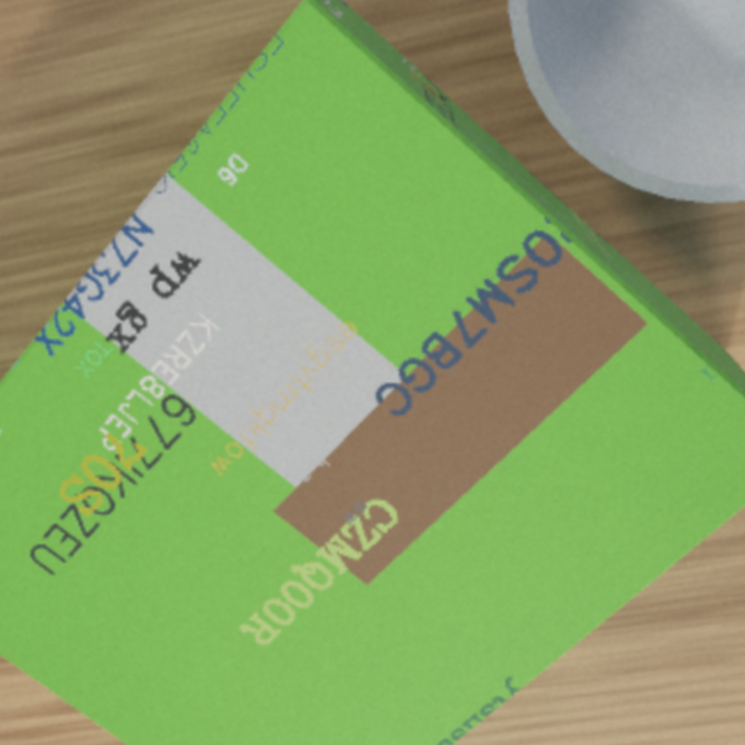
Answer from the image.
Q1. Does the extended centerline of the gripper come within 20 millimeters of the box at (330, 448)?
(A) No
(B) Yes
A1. B

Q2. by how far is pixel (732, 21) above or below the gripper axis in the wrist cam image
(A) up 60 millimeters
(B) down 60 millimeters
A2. A

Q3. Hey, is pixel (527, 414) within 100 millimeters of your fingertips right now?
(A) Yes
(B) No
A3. A

